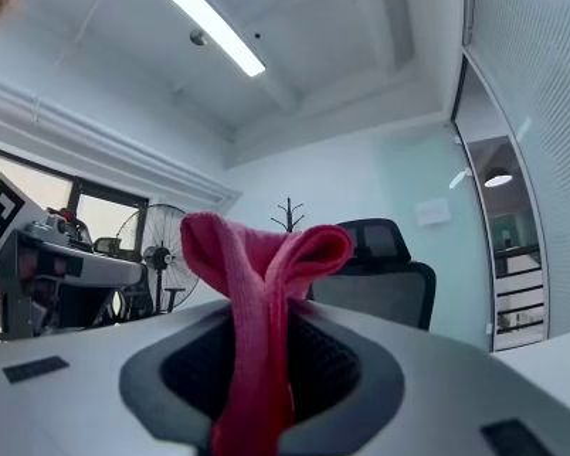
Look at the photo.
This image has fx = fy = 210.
At what distance from the camera does the chair @ 383,271 appear? Round it.
Answer:
0.8 metres
How far off is the chair @ 383,271 from the cloth @ 257,320? Round it.
Answer:
0.9 metres
Please determine how far apart the spot at pixel 211,180 and the spot at pixel 182,325 are. Round it.
Answer:
2.8 metres
Seen from the camera, which is farther off, the spot at pixel 146,193 or the cloth @ 257,320?
Answer:
the spot at pixel 146,193
